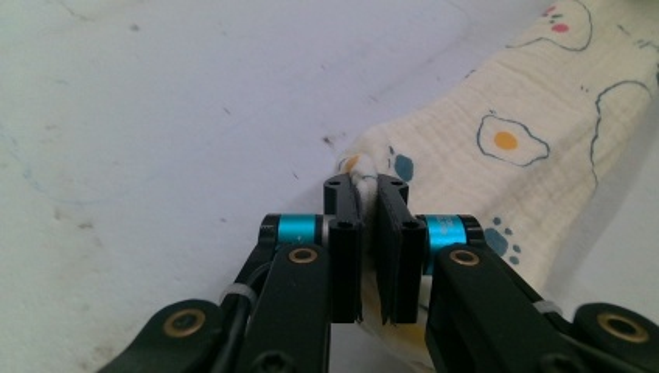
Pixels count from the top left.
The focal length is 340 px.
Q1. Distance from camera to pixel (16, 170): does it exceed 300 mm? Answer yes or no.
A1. no

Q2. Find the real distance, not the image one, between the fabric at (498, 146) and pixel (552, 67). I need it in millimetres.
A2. 72 mm

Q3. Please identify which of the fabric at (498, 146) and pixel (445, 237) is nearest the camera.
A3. pixel (445, 237)

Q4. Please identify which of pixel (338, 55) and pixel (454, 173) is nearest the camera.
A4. pixel (454, 173)

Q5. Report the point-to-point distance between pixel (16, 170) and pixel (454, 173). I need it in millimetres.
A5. 195 mm

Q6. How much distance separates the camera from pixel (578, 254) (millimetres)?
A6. 148 mm

